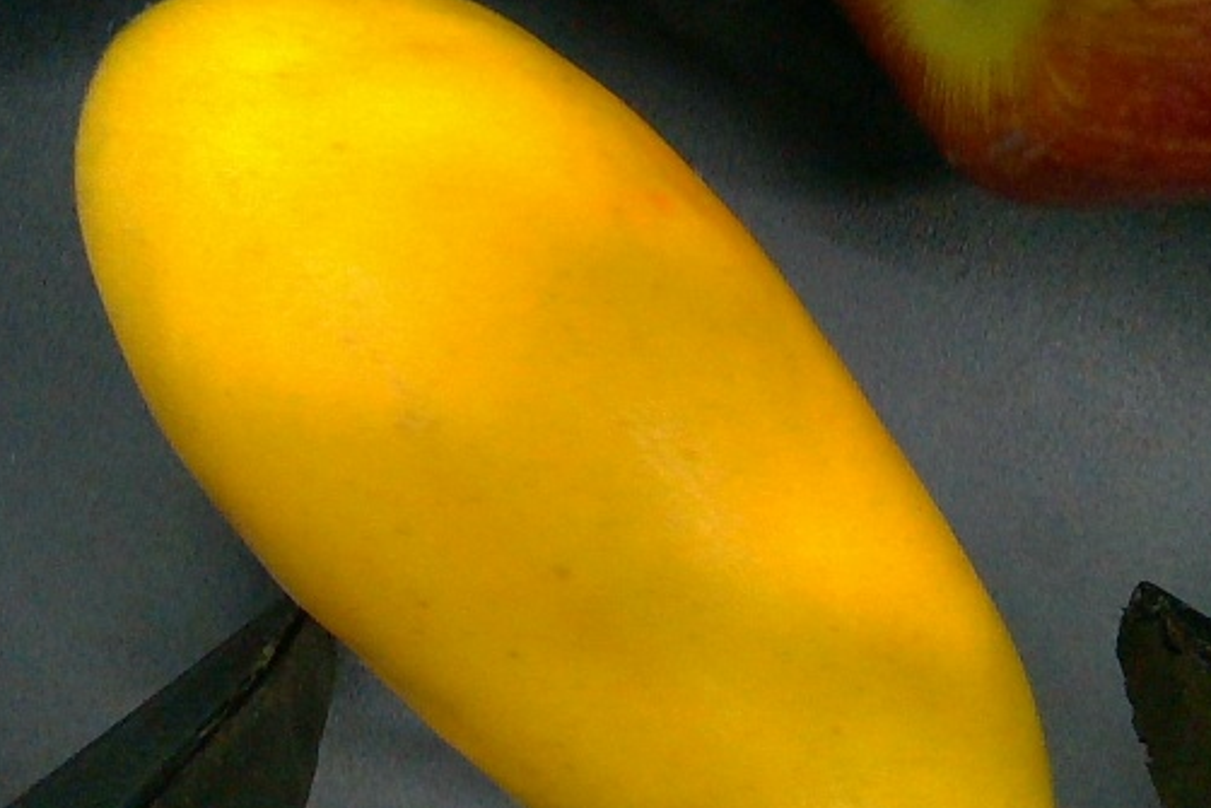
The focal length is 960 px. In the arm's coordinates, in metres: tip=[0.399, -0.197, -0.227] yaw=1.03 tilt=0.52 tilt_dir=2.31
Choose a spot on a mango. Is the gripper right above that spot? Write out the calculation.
Mango: pixel (556, 457)
Spot straight below the gripper: (704, 608)
Gap right in the image ≈ -0.017 m
Gap up in the image ≈ 0.017 m
Image right, in the arm's axes = (cos(yaw), sin(yaw)) = (cos(1.03), sin(1.03)) = (0.515, 0.857)
Image up, in the arm's axes = (-sin(yaw), cos(yaw)) = (-0.857, 0.515)
Move = gap right × image right + gap up × image up = -0.017 × (0.515, 0.857) + 0.017 × (-0.857, 0.515) = (-0.023, -0.006) m
New position = tip + move = (0.399, -0.197) + (-0.023, -0.006) = (0.376, -0.203) m
Length of the move = √((-0.023)² + (-0.006)²) = 0.024 m
Lined up (within 0.02 m)? 0.024 ≥ 0.02, so no
